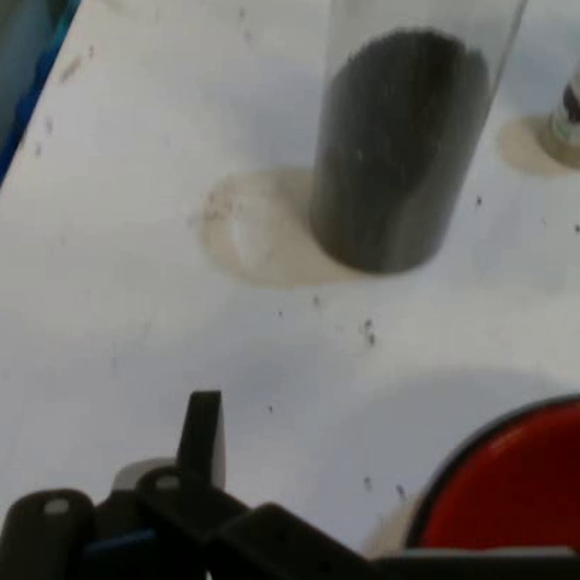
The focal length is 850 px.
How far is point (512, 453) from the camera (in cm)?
28.4
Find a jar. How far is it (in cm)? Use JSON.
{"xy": [427, 3], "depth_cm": 27.1}
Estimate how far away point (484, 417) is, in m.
0.35
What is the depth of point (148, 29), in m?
0.47
